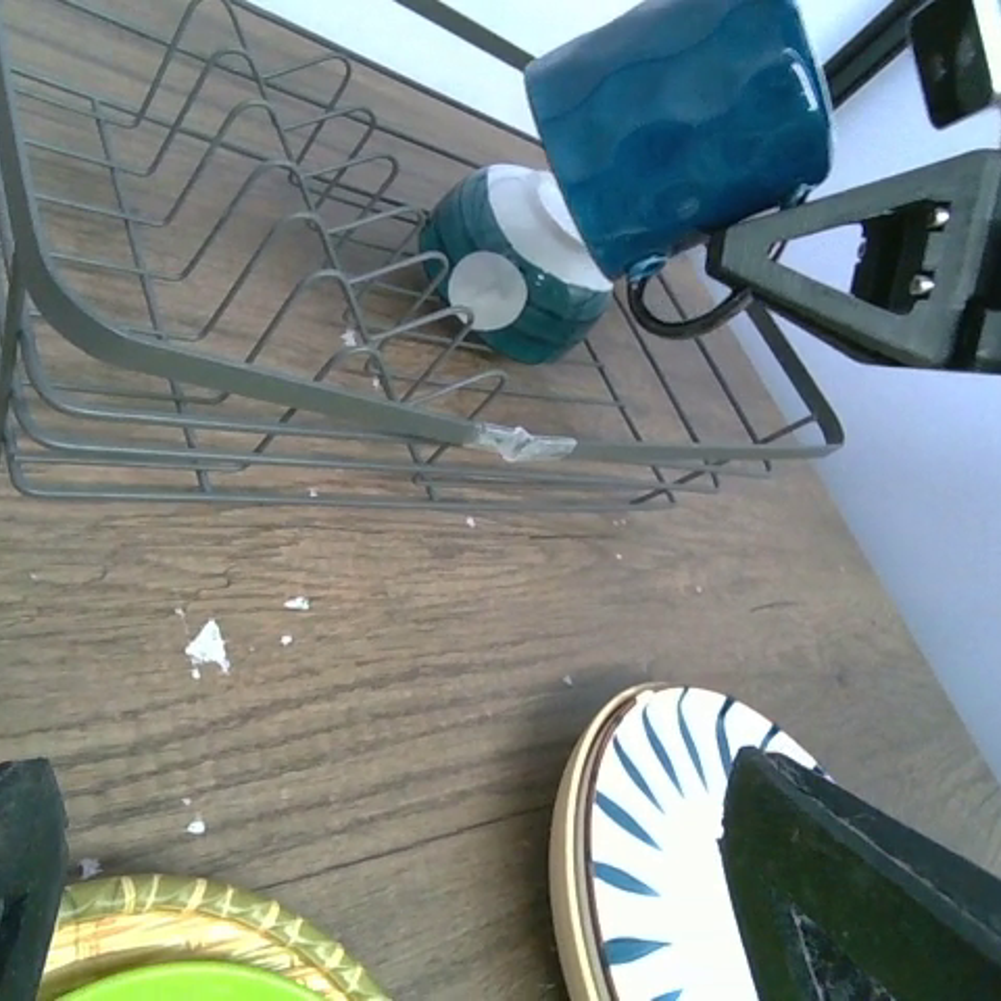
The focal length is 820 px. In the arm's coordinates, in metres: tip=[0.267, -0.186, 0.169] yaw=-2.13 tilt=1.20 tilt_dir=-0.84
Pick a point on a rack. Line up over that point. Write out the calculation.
Rack: at (197, 188)
Where the gripper would land: (17, 990)
Error right in the image ≈ -0.009 m (measured in the arm's xy plane; from this camera angle, the point appears right of the landing spot)
Error up in the image ≈ 0.342 m
Image right, in the arm's axes = (cos(yaw), sin(yaw)) = (cos(-2.13), sin(-2.13)) = (-0.531, -0.848)
Image up, in the arm's axes = (-sin(yaw), cos(yaw)) = (0.848, -0.531)
Move = error right · image right + error up · image up = -0.009 · (-0.531, -0.848) + 0.342 · (0.848, -0.531) = (0.295, -0.174) m
New position = tip + move = (0.267, -0.186) + (0.295, -0.174) = (0.562, -0.360) m
Length of the move = √(0.295² + (-0.174)²) = 0.342 m
Lined up before moving (within 0.02 m)? 0.342 ≥ 0.02, so no
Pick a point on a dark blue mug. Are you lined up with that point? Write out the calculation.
Dark blue mug: at (682, 115)
Where the gripper would land: (17, 990)
Error right in the image ≈ 0.097 m
Error up in the image ≈ 0.232 m
Image right, in the arm's axes = (cos(yaw), sin(yaw)) = (cos(-2.13), sin(-2.13)) = (-0.531, -0.848)
Image up, in the arm's axes = (-sin(yaw), cos(yaw)) = (0.848, -0.531)
Move = error right · image right + error up · image up = 0.097 · (-0.531, -0.848) + 0.232 · (0.848, -0.531) = (0.145, -0.205) m
New position = tip + move = (0.267, -0.186) + (0.145, -0.205) = (0.412, -0.391) m
Length of the move = √(0.145² + (-0.205)²) = 0.251 m
Lined up (within 0.02 m)? 0.251 ≥ 0.02, so no
